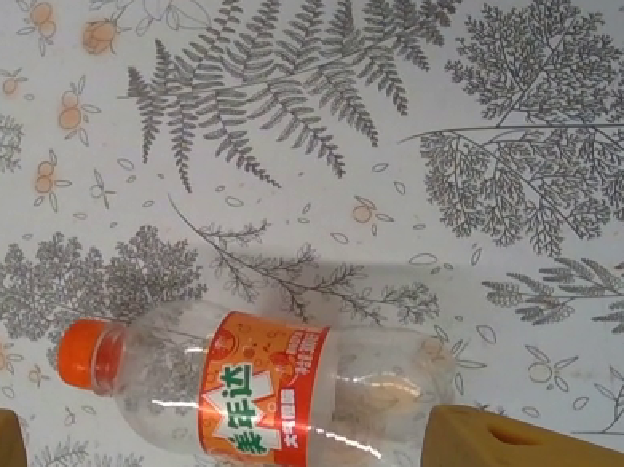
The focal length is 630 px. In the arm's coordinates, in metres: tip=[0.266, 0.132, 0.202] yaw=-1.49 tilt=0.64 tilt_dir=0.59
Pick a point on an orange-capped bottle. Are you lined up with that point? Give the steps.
Orange-capped bottle: at (259, 404)
Going straight down, the gripper lands at: (366, 331)
Error right in the picture ~ -0.033 m
Error up in the picture ~ -0.023 m
Picture right, in the arm's axes = (cos(yaw), sin(yaw)) = (cos(-1.49), sin(-1.49)) = (0.081, -0.997)
Picture up, in the arm's axes = (-sin(yaw), cos(yaw)) = (0.997, 0.081)
Move = error right * picture right + error up * picture up = -0.033 * (0.081, -0.997) + (-0.023) * (0.997, 0.081) = (-0.026, 0.031) m
Goal = tip + move = (0.266, 0.132) + (-0.026, 0.031) = (0.240, 0.163) m
Length of the move = sqrt((-0.026)**2 + 0.031**2) = 0.040 m
Lined up (within 0.02 m)? 0.040 >= 0.02, so no
